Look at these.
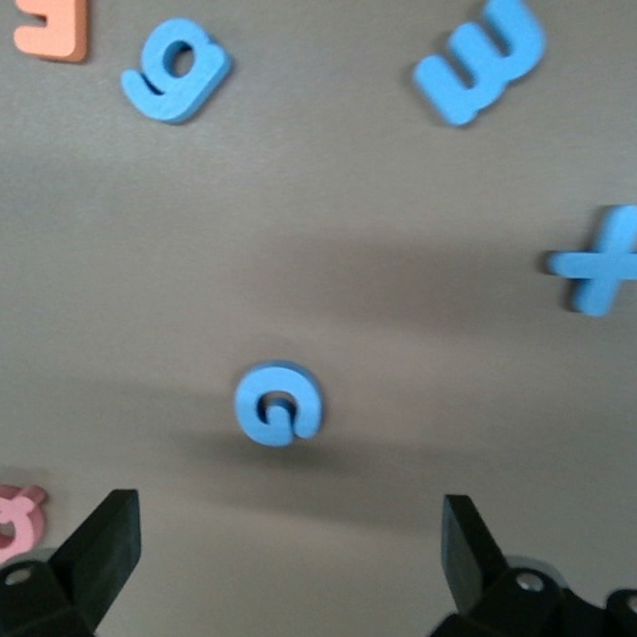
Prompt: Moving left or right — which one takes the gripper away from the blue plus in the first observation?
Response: left

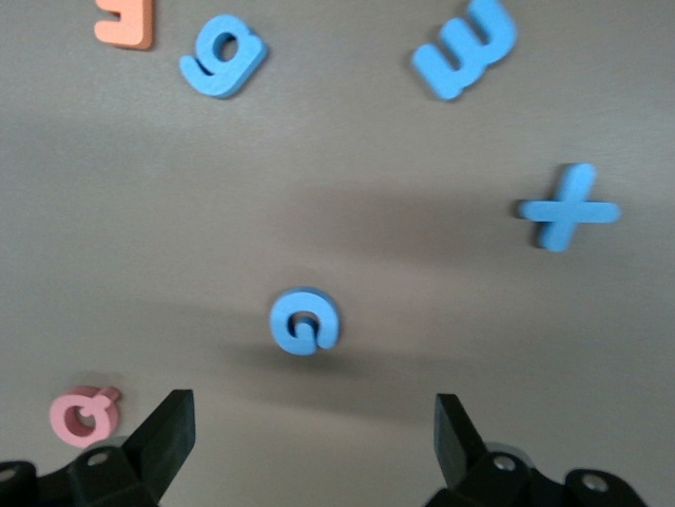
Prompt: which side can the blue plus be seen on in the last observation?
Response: right

